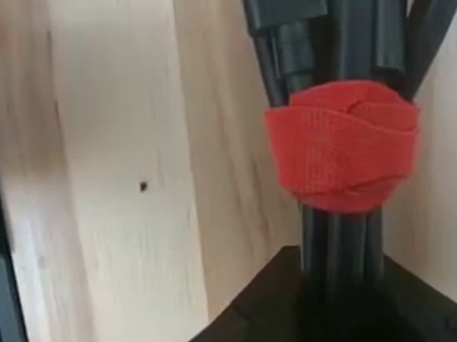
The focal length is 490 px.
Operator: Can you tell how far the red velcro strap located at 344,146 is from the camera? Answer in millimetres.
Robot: About 71 millimeters
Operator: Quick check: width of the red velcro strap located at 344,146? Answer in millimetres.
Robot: About 22 millimeters
